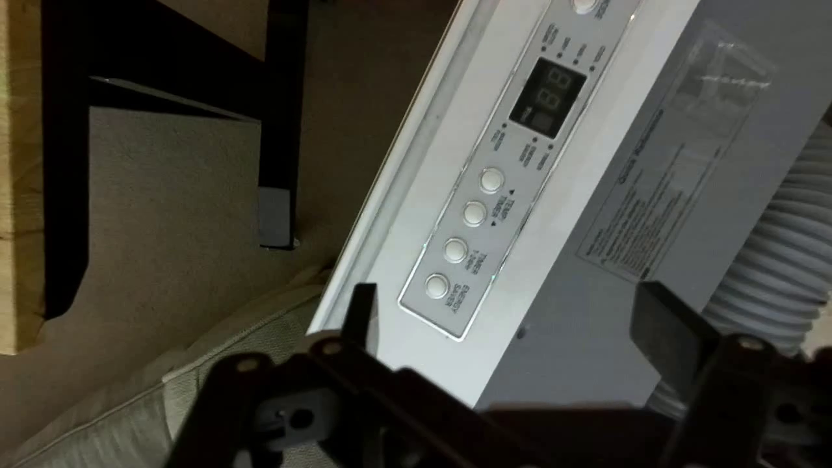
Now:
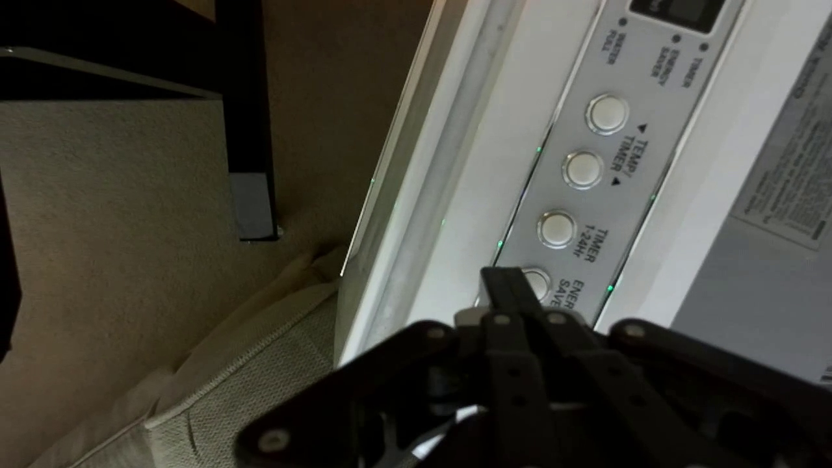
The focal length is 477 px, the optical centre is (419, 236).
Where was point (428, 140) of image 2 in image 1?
[384, 184]
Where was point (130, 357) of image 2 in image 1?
[148, 340]
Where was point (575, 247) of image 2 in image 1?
[466, 263]
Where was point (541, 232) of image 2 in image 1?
[445, 251]
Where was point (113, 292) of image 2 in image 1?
[143, 280]
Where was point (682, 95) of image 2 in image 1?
[536, 175]
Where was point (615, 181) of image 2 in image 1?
[493, 223]
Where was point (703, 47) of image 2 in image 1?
[550, 146]
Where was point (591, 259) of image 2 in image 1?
[475, 272]
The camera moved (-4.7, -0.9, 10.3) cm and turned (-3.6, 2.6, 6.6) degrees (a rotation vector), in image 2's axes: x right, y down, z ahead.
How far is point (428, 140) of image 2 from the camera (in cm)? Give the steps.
Same point in image 1: (384, 184)
Lens distortion: small
With the camera's turn undone = (384, 184) rotated by (3.6, -2.6, -6.6) degrees = (354, 159)
Shift in x = 354 - 428 = -74 px
Pixels from centre = 354 - 419 = -65 px
Depth = (focal length * move right - pixels from centre * move ahead) / shift = (477 * (-4.7) - (-65) * 10.3) / (-74) = (-2241.9 - (-669.5)) / (-74) = -1572.4 / (-74) = 21.2 cm
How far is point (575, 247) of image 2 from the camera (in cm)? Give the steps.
Same point in image 1: (466, 263)
Lens distortion: small
With the camera's turn undone = (466, 263) rotated by (3.6, -2.6, -6.6) degrees = (445, 229)
Shift in x = 445 - 575 = -130 px
Pixels from centre = 445 - 419 = 26 px
Depth = (focal length * move right - pixels from centre * move ahead) / shift = (477 * (-4.7) - 26 * 10.3) / (-130) = (-2241.9 - 267.8) / (-130) = -2509.7 / (-130) = 19.3 cm
